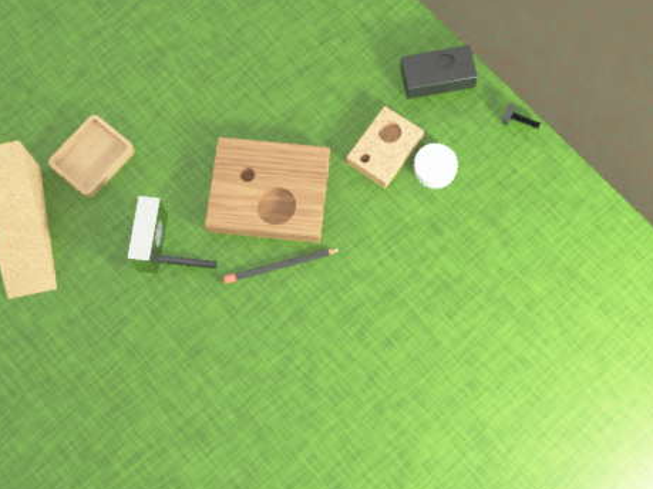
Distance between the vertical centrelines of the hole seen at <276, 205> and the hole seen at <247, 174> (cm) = 4.7
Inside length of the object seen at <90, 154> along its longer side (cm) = 6.6
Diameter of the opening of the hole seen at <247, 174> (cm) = 1.6
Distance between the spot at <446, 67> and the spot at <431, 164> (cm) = 11.1
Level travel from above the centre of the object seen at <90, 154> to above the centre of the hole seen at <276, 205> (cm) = 21.4
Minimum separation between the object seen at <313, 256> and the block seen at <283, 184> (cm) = 1.0
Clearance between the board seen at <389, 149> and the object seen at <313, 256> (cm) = 8.6
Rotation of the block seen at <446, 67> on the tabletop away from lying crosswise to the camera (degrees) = 10
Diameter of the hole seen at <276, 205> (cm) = 4.2
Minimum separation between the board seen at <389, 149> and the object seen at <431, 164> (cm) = 0.9
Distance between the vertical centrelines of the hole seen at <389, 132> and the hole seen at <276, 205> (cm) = 14.7
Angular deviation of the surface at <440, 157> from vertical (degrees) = 90
